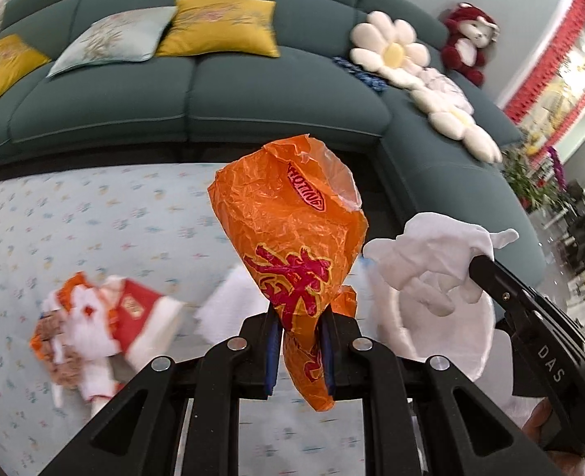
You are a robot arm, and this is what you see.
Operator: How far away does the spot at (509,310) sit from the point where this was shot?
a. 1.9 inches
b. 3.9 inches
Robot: b.
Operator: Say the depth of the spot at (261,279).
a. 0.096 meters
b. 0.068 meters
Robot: a.
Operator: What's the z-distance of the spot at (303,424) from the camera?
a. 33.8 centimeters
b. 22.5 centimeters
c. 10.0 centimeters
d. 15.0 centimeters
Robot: b.
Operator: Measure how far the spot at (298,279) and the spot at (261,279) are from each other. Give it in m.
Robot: 0.014 meters
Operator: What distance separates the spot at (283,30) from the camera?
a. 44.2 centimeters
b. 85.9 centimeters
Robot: b.
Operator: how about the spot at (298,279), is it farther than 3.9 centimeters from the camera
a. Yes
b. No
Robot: a.
